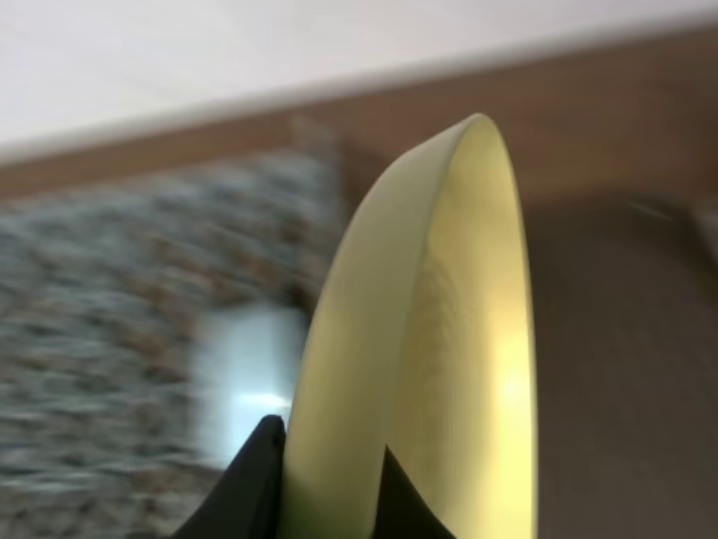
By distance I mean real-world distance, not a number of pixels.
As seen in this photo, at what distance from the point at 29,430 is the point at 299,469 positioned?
0.431 metres

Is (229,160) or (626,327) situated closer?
(626,327)

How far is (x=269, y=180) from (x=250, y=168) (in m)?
0.053

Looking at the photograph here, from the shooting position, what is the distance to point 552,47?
0.559 m

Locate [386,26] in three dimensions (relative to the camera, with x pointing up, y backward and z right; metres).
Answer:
(0.251, -0.504, 0.027)

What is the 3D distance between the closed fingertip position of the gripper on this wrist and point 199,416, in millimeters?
327

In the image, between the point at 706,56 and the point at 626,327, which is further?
the point at 706,56

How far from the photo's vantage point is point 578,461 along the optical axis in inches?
14.41

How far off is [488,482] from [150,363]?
0.319 meters

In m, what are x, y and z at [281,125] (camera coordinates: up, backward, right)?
(0.166, -0.554, -0.090)

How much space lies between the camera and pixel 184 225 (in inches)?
18.82

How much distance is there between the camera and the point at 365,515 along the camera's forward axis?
66 millimetres

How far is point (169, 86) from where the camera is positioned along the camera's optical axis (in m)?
0.522

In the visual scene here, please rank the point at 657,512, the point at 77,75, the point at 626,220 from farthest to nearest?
the point at 77,75
the point at 626,220
the point at 657,512

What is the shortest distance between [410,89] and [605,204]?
242mm

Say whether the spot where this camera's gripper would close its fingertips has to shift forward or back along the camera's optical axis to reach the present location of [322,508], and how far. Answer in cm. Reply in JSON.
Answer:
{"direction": "back", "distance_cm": 2.6}

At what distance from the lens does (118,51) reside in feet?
1.566

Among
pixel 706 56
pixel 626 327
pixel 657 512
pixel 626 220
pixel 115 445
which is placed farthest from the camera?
pixel 706 56

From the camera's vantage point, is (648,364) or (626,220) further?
(626,220)

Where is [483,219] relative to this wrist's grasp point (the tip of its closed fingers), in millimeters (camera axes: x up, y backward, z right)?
(52, -86, 54)

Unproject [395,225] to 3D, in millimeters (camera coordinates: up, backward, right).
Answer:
(8, -90, 6)

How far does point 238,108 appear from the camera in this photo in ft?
1.848

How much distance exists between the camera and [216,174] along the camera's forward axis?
1.612ft

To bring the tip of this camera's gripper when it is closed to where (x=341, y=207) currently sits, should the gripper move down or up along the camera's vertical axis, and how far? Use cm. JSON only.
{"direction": "up", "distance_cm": 9.5}

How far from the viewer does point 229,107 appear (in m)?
0.559

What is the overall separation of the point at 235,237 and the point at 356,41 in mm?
244

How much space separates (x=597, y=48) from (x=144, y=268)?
0.545m
